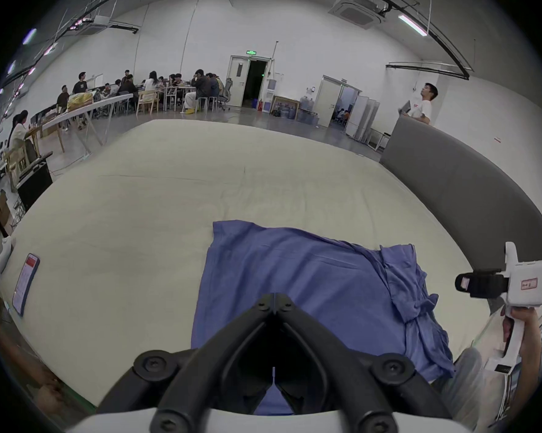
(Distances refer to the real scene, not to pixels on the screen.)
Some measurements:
Input: Measure the straight-line distance from pixel (295, 133) to pixel (190, 98).
Output: 9.3 feet.
Input: From where this photo was taken, how far away is pixel (282, 258)?
Output: 1.1 feet.
Input: How far back from the lens is pixel (190, 98)?
Output: 11.1 feet.
Input: Estimate depth: pixel (295, 133).
Output: 13.3 feet.
